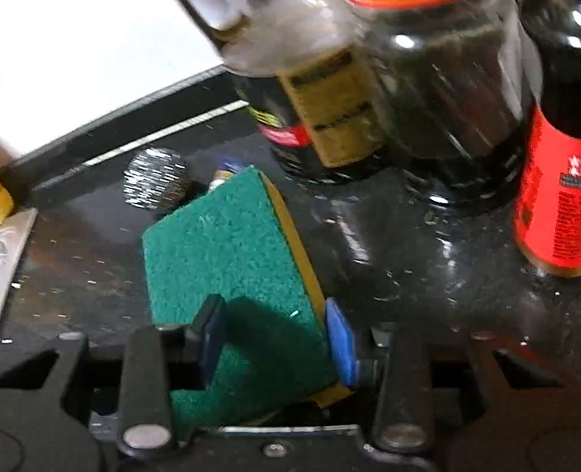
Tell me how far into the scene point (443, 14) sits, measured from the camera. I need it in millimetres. 159 millimetres.
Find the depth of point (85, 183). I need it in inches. 17.2 inches.
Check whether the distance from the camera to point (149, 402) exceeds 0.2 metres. No.
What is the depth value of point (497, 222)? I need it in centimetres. 23.5 centimetres.
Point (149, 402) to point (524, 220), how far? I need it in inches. 7.3 inches.
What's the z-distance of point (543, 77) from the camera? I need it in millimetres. 129 millimetres.
